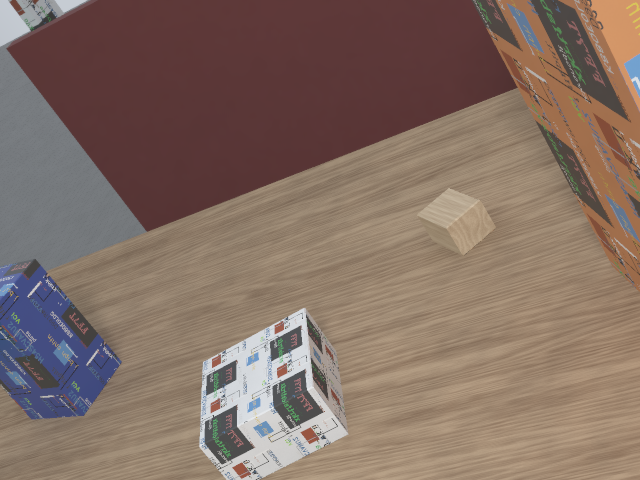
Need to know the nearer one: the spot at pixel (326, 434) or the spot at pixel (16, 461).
the spot at pixel (326, 434)
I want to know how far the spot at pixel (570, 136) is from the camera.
approximately 625 mm
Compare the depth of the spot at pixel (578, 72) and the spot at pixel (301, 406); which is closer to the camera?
the spot at pixel (578, 72)
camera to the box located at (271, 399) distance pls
approximately 750 mm
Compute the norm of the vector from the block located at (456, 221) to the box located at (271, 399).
approximately 205 mm
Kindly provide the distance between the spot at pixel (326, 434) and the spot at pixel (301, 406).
approximately 30 mm
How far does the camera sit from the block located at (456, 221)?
approximately 844 mm
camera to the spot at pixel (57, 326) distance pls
approximately 970 mm
